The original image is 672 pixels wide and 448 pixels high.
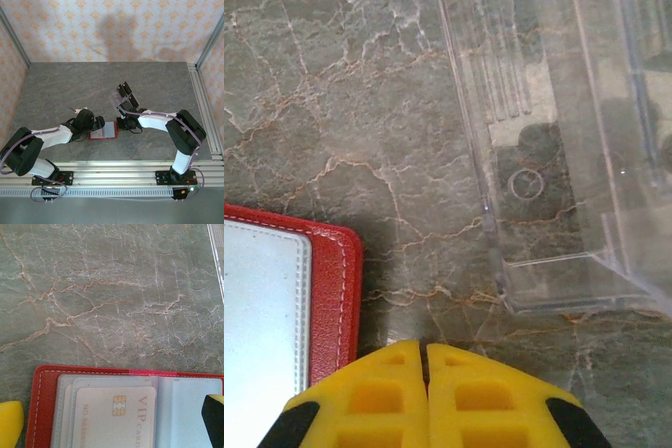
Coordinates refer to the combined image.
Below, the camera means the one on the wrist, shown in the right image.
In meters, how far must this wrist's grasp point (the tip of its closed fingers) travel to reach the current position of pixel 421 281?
0.020

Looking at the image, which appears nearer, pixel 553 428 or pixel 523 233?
pixel 553 428

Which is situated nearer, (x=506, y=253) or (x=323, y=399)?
(x=323, y=399)

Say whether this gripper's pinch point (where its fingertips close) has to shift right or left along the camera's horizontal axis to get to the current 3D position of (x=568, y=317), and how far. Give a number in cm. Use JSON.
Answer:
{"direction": "right", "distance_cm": 3.3}

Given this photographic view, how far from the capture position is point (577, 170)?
0.266ft

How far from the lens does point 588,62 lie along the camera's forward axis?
0.077 meters

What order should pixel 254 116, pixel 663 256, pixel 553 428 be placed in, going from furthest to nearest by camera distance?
pixel 254 116, pixel 663 256, pixel 553 428

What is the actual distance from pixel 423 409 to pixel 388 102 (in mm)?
69

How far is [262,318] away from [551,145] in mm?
88

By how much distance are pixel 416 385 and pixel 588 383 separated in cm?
4.3

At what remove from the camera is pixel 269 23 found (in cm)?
9.6

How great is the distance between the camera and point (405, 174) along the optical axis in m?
0.091

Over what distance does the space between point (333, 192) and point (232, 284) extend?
4.0cm

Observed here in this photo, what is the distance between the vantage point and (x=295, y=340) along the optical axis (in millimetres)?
98

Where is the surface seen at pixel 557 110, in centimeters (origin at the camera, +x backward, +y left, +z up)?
(-8.0, -2.4, 2.5)

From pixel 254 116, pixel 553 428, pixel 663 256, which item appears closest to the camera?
pixel 553 428

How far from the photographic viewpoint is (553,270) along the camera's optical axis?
0.085 meters

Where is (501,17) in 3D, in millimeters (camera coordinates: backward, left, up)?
(-81, -12, 46)

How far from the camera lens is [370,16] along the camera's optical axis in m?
0.088

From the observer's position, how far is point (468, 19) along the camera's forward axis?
0.082 metres

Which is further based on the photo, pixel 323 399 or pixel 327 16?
pixel 327 16

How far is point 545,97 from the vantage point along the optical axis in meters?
0.081

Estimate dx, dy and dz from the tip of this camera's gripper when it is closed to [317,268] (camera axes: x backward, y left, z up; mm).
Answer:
(0, 29, 23)

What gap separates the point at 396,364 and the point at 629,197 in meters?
0.061

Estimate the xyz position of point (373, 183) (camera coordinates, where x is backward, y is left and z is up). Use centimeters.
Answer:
(-9.4, 1.9, 1.1)

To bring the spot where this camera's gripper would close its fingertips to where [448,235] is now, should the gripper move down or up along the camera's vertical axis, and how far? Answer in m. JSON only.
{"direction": "up", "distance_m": 0.032}

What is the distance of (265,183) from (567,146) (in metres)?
0.083
